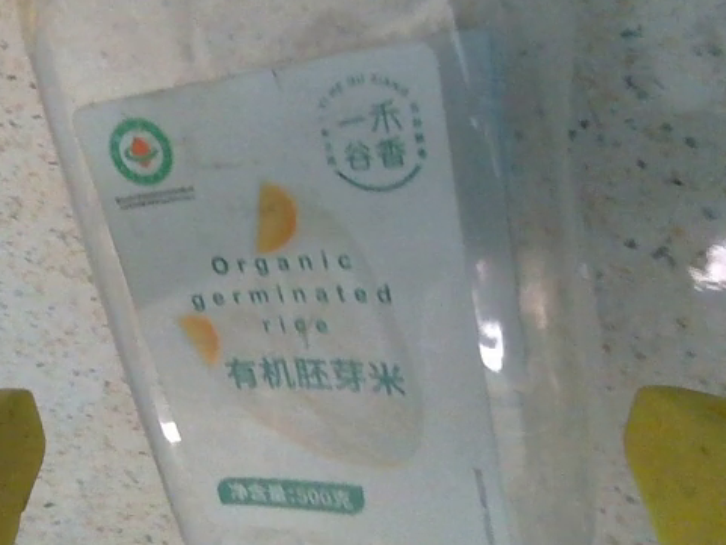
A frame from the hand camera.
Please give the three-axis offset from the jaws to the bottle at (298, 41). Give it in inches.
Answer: 0.2 in left, 2.2 in up, 0.6 in forward.
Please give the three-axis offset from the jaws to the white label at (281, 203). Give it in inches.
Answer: 0.3 in left, 1.2 in up, 0.5 in forward.
